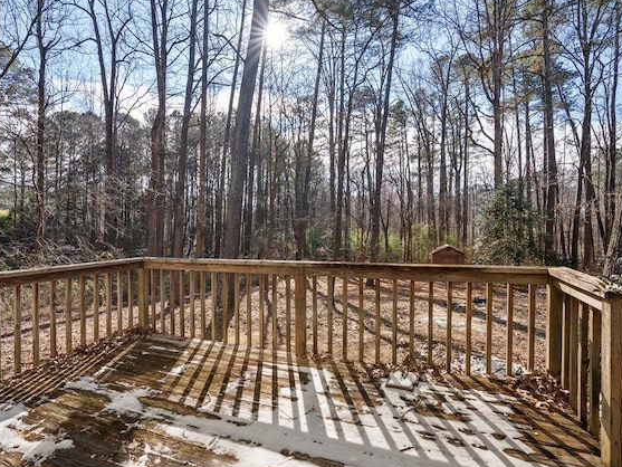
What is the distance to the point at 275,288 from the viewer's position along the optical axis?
3.32m

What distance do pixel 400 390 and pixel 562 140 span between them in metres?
17.7

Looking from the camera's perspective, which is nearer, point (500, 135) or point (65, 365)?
point (65, 365)

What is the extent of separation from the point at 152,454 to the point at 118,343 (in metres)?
2.03

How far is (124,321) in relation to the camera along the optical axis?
6.04 metres

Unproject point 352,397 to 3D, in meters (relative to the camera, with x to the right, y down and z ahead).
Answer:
(0.29, 1.17, 2.54)

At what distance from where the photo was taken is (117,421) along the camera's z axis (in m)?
2.16

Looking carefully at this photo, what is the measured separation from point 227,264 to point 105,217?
11031 mm

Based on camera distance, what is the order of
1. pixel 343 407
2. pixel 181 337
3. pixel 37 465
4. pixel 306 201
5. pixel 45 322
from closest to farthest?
pixel 37 465 → pixel 343 407 → pixel 181 337 → pixel 45 322 → pixel 306 201

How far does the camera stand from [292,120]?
16290 mm

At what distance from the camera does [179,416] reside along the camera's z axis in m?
2.24

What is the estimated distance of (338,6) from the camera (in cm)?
792

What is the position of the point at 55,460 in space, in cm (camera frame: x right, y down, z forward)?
(-134, 119, 179)

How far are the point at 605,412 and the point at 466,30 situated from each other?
500 inches

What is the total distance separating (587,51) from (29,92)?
16.6 m

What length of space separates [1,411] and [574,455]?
3.41 m

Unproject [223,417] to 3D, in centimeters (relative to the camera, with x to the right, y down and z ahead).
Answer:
(-56, 118, 223)

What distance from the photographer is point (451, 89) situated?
48.4 ft

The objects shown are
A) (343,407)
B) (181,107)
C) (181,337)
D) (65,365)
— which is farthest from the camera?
(181,107)

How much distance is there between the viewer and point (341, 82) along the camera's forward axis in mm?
13085

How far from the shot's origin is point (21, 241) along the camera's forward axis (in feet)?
22.9

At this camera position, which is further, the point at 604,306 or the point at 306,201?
the point at 306,201

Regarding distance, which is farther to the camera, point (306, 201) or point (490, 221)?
point (306, 201)
